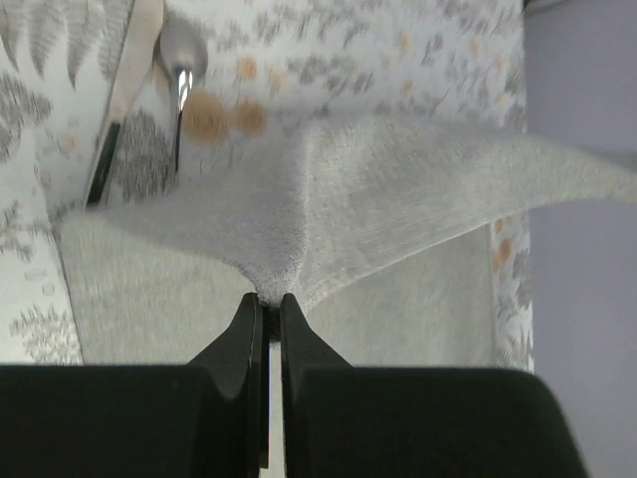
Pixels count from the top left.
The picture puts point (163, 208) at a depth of 27.8 centimetres.
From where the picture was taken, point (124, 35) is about 27.1 centimetres away.
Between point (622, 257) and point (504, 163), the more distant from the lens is point (622, 257).
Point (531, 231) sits 70.9 centimetres from the camera.
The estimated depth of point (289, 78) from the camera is 36.1 centimetres.
